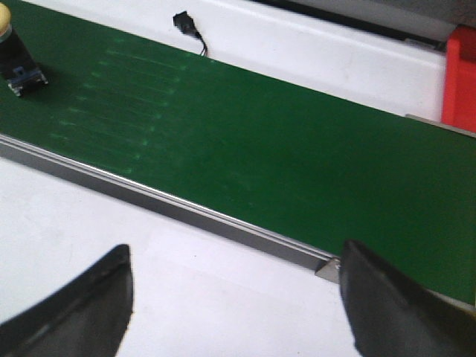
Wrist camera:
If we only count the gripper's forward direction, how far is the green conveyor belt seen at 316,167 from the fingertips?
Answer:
8 inches
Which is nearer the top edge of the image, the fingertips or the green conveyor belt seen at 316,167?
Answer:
the green conveyor belt seen at 316,167
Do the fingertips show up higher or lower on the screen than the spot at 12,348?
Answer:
higher
